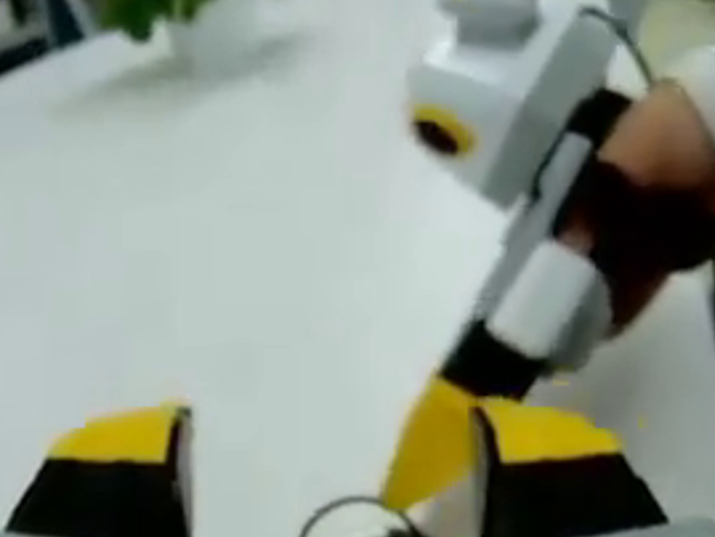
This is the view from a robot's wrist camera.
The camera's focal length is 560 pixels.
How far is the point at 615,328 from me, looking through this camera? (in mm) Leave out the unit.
214

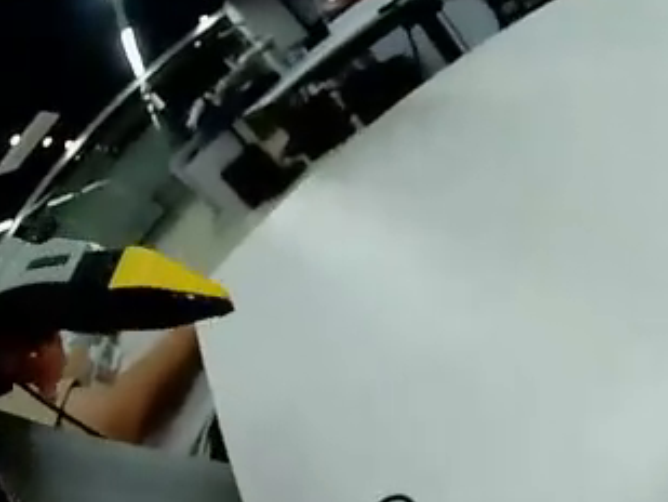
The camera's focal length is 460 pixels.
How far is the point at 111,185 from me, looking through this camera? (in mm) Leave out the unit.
4285

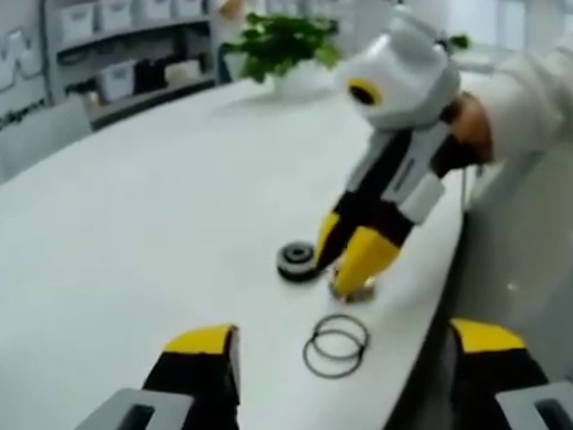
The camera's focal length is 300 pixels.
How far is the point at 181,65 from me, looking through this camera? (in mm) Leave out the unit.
2275

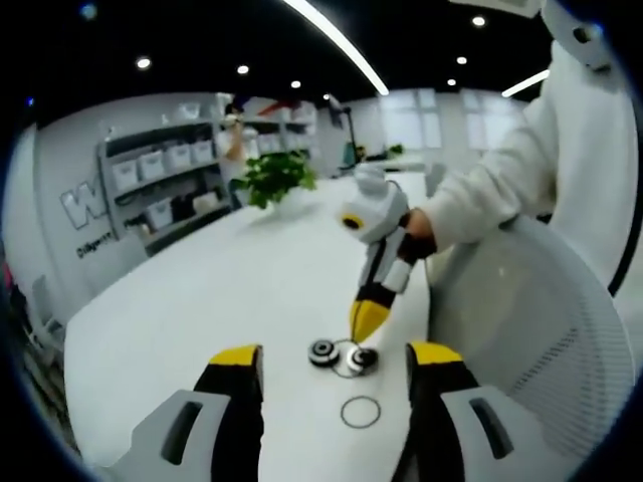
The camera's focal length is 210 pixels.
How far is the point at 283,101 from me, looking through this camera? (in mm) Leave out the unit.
3539

